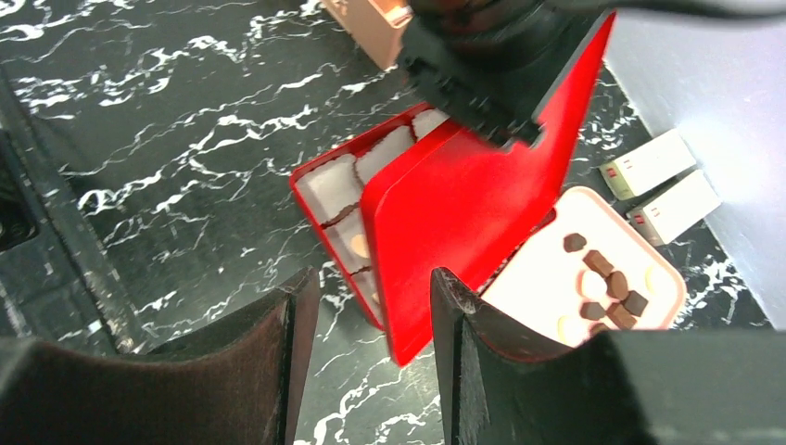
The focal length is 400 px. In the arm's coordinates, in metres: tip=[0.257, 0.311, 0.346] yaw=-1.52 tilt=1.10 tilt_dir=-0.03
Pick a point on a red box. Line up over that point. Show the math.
Red box: at (460, 198)
Spot straight below the gripper: (340, 303)
Error right in the image ≈ 0.064 m
Error up in the image ≈ 0.055 m
Image right, in the arm's axes = (cos(yaw), sin(yaw)) = (cos(-1.52), sin(-1.52)) = (0.051, -0.999)
Image up, in the arm's axes = (-sin(yaw), cos(yaw)) = (0.999, 0.051)
Move = error right × image right + error up × image up = 0.064 × (0.051, -0.999) + 0.055 × (0.999, 0.051) = (0.058, -0.061) m
Target = tip + move = (0.257, 0.311) + (0.058, -0.061) = (0.315, 0.250) m
Distance to move = √(0.058² + (-0.061)²) = 0.084 m
Lined up to begin with (within 0.02 m)? 0.084 ≥ 0.02, so no
